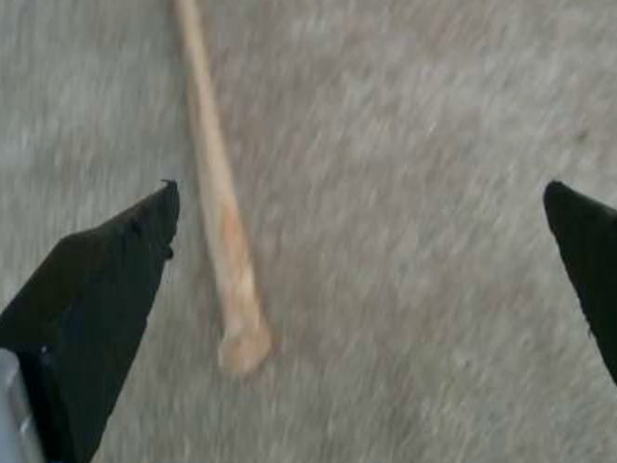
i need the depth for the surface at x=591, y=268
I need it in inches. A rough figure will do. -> 4 in.
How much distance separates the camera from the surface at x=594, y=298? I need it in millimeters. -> 100 mm.
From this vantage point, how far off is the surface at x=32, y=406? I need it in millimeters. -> 74 mm.
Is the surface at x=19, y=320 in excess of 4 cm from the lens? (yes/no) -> Yes.
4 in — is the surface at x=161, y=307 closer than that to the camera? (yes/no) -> No.
